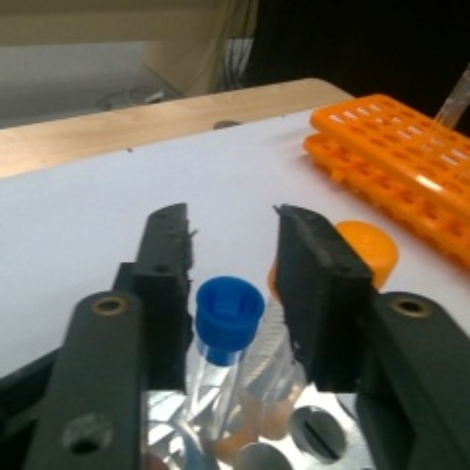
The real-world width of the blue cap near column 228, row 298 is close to 0.012 metres.
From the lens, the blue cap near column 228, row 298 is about 0.089 metres away.
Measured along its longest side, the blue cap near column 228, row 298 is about 0.018 metres.
